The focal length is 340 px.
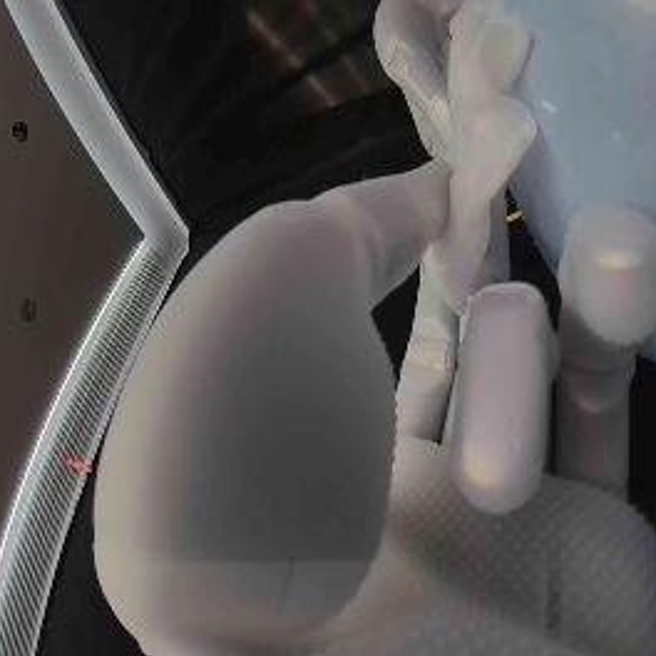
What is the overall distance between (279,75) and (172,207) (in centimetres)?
80.9

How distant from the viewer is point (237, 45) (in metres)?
0.98

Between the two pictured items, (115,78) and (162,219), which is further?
(162,219)

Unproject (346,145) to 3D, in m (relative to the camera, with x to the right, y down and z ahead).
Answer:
(0.063, -0.544, 1.186)

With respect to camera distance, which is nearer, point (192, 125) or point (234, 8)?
point (234, 8)

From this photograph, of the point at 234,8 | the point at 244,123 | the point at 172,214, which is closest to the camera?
the point at 234,8

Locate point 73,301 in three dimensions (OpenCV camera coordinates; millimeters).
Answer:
(-1008, -54, 1142)

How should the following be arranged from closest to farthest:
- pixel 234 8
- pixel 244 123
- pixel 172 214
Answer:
pixel 234 8
pixel 244 123
pixel 172 214

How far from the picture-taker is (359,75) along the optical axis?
986 mm

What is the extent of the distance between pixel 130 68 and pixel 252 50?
1.818 ft

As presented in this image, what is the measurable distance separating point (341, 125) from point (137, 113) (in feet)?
2.95

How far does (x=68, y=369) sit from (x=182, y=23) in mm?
1115

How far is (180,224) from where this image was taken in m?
1.60

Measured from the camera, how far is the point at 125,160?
4.168 feet

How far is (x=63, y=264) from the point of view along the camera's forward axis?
3.567ft

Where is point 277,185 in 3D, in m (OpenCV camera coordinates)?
(-0.223, -0.480, 1.379)

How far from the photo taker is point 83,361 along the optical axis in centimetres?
119.1

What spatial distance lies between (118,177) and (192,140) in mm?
354

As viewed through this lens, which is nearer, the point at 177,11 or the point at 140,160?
the point at 177,11

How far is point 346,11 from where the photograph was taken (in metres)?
0.84

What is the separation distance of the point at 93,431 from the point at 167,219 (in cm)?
83.9

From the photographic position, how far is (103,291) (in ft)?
4.13

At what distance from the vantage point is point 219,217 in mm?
1564
